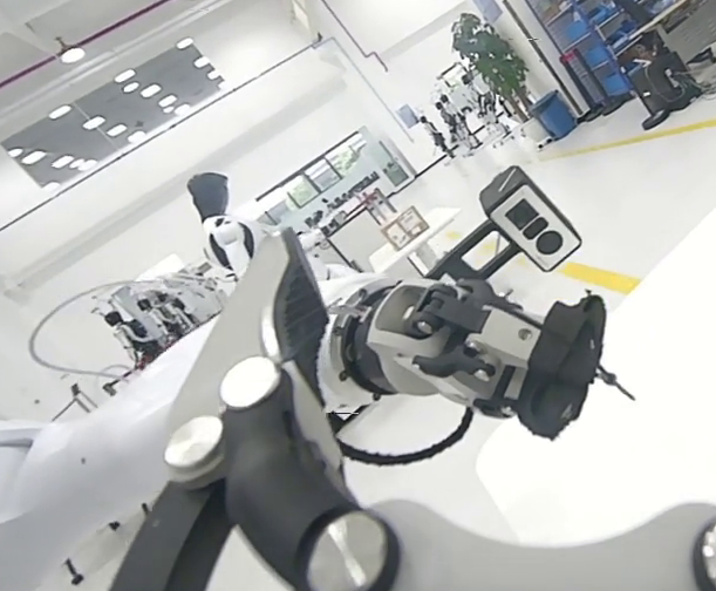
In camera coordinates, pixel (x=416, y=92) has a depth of 673.7cm.
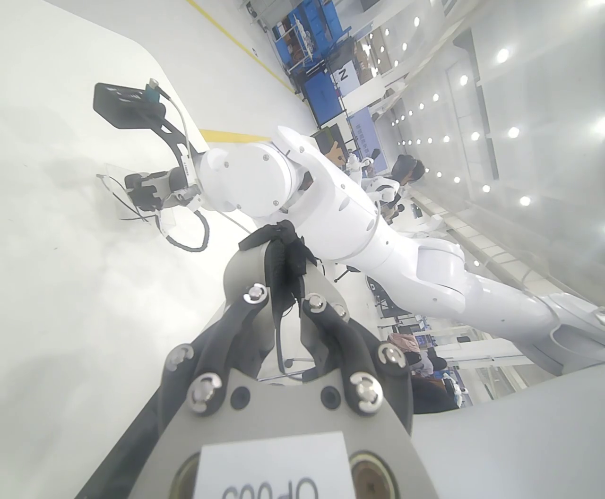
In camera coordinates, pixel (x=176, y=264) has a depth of 40.3cm.
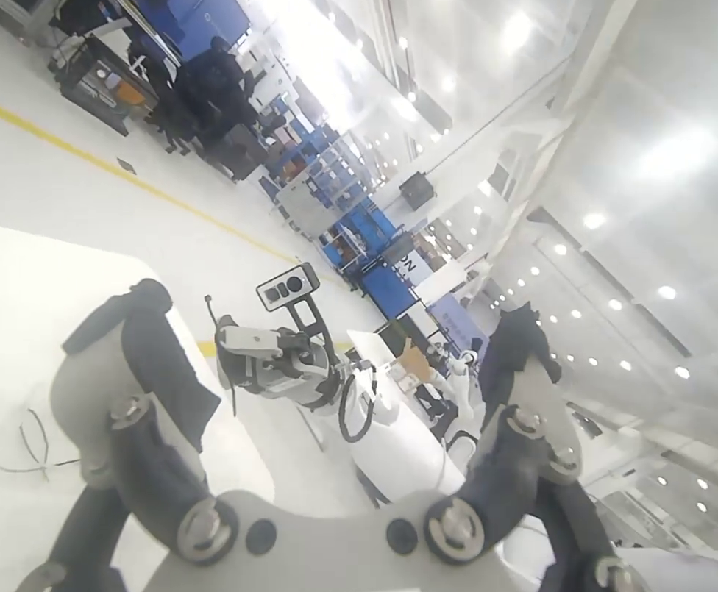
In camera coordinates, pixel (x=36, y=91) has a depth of 194.2cm.
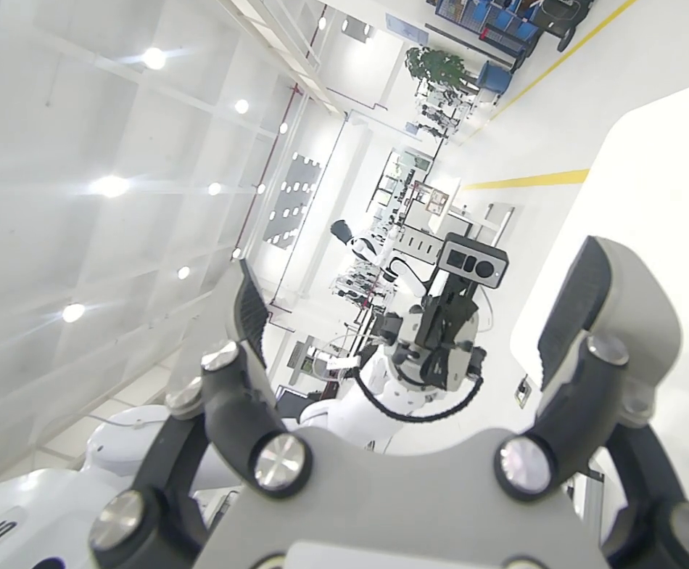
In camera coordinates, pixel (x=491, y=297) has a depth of 251.2cm.
